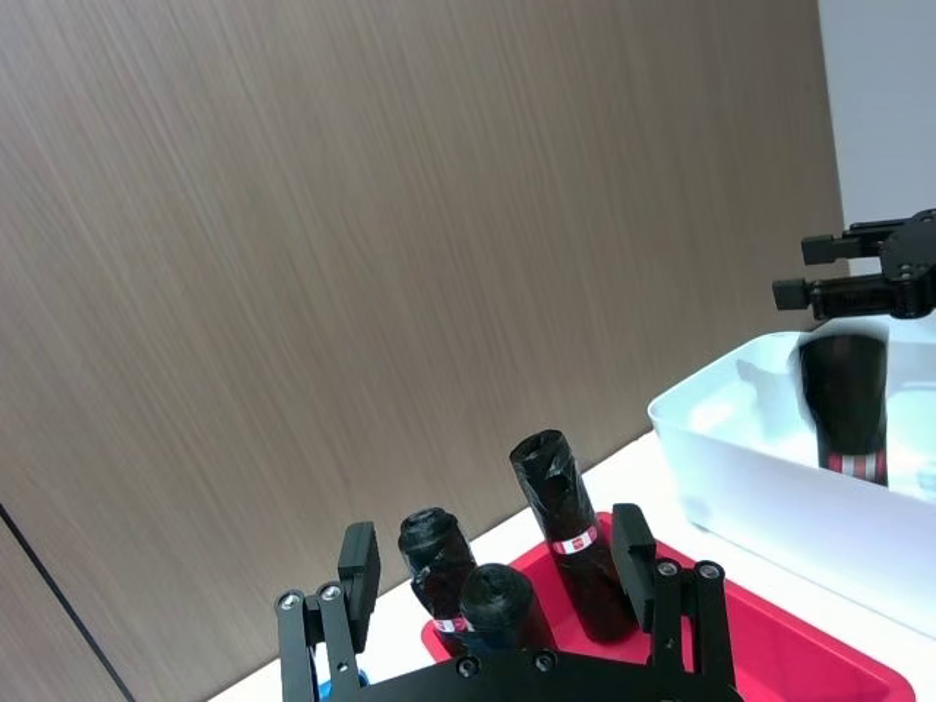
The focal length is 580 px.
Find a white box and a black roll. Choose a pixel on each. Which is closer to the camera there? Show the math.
White box: pixel (733, 427), depth ≈ 56.7 cm
Black roll: pixel (544, 461), depth ≈ 39.8 cm
Compare the depths: 39.8 < 56.7
Closer: black roll
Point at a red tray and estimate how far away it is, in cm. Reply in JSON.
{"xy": [791, 661], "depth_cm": 32.6}
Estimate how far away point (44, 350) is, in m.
0.432
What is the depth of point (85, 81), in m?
0.425
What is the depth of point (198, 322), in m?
0.475
